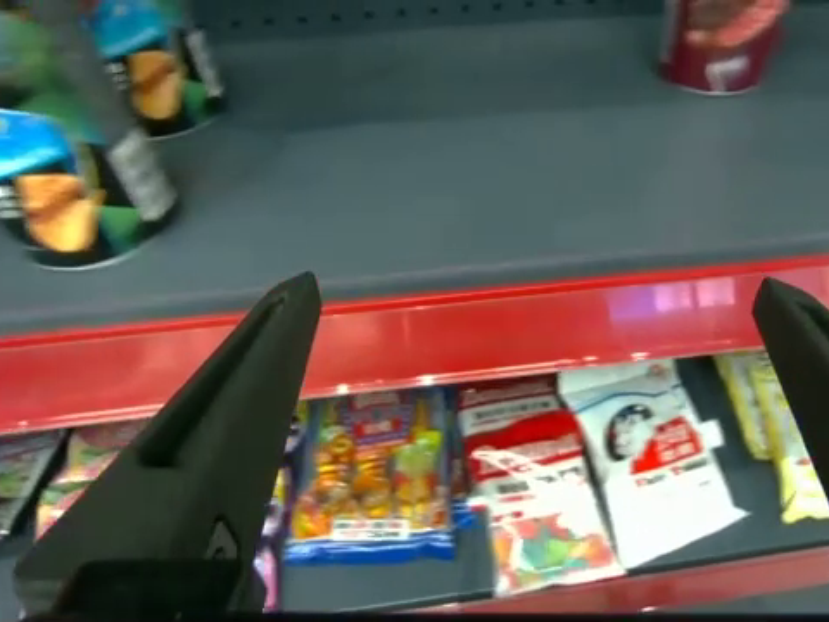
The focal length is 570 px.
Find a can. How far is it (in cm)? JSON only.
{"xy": [719, 37], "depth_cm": 32.6}
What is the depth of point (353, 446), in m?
0.602
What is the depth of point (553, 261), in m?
0.236
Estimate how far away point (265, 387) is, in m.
0.097
